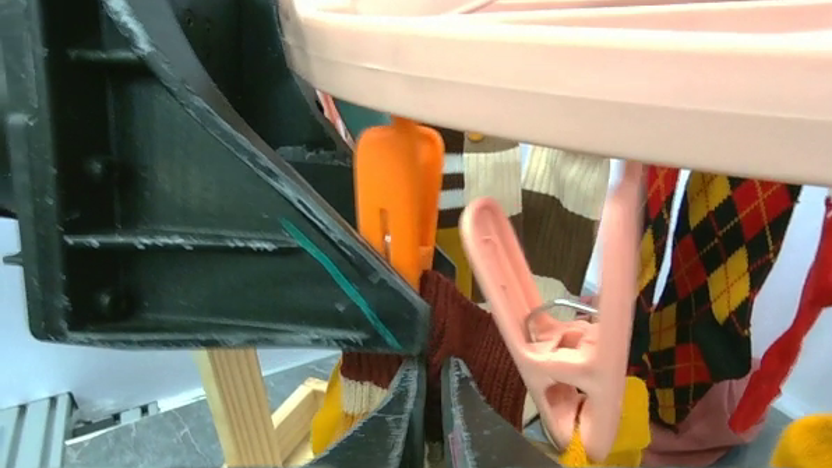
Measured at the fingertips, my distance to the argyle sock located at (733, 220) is thirty centimetres.
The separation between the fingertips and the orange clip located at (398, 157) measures six centimetres.
